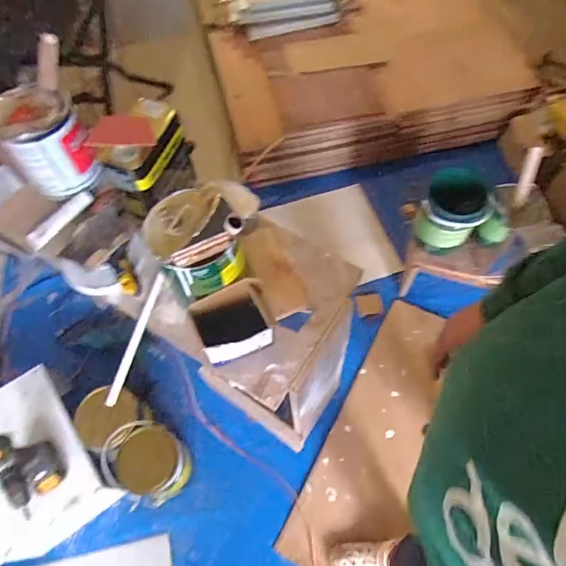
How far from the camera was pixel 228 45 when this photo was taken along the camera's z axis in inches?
81.00

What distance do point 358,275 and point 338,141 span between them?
3.056ft

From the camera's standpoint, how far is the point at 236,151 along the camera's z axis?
1725 mm

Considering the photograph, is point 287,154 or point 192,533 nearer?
point 192,533

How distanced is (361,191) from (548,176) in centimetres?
65.9

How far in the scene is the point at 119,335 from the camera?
1.511 m

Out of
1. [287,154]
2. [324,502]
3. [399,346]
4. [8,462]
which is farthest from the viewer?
[287,154]

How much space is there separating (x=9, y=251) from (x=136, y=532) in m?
1.036

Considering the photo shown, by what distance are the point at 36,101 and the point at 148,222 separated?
444 mm

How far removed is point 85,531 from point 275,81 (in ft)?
5.620

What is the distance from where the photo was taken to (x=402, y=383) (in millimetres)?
1371

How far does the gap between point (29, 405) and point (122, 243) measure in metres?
0.619

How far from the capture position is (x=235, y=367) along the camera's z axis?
0.822 metres

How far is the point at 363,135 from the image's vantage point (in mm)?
1723

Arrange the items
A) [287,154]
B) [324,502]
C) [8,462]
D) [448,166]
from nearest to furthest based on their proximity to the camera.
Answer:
1. [8,462]
2. [324,502]
3. [287,154]
4. [448,166]

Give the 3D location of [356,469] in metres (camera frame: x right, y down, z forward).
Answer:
(0.212, 0.537, 1.271)

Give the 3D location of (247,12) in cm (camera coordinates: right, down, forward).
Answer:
(-15.2, -116.2, 189.2)

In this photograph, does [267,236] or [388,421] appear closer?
[267,236]

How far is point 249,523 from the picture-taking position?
4.110 ft

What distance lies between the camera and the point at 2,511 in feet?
3.400

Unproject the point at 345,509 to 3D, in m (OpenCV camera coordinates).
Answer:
(0.175, 0.630, 1.225)

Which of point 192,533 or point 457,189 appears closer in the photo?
point 192,533

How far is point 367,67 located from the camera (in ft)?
6.033
